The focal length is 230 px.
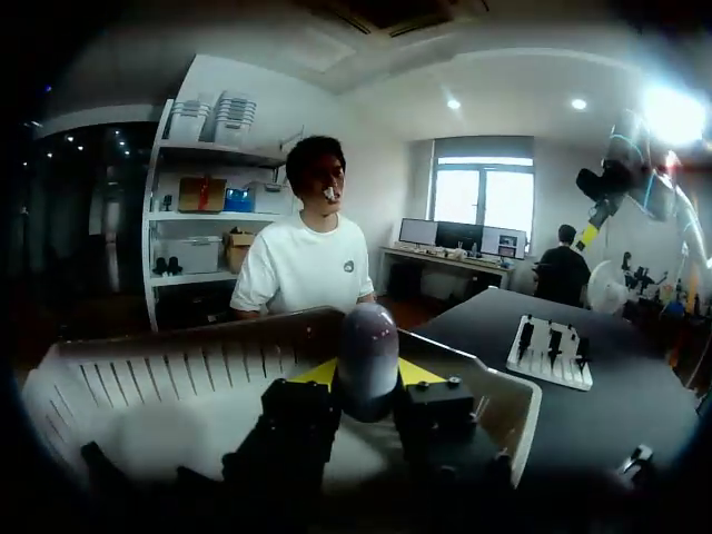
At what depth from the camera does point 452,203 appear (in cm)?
322.4

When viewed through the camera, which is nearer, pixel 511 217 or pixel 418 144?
pixel 511 217

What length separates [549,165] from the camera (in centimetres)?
210.3

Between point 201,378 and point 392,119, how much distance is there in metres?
3.44

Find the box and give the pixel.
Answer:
(167, 362)

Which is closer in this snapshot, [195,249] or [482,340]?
[482,340]

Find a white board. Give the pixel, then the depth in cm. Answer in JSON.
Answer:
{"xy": [545, 367], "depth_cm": 25.4}

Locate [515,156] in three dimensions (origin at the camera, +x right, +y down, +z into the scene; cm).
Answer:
(202.3, -157.0, 241.8)

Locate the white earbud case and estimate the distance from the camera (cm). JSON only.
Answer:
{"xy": [366, 356], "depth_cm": 8.7}

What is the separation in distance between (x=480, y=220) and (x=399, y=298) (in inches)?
62.99

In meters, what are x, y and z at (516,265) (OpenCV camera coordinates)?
(1.814, -0.080, 2.412)

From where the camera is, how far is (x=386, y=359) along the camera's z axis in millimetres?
89

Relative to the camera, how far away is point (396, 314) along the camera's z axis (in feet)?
8.71

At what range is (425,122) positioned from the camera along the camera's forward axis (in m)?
2.70

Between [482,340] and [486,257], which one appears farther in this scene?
[486,257]

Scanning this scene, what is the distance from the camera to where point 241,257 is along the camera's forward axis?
1.45 m

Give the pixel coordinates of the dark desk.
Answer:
[590,435]

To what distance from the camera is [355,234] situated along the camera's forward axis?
0.91 metres

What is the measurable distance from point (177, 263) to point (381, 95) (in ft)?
8.71

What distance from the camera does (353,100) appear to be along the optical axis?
7.623 feet

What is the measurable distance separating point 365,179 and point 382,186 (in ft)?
1.07
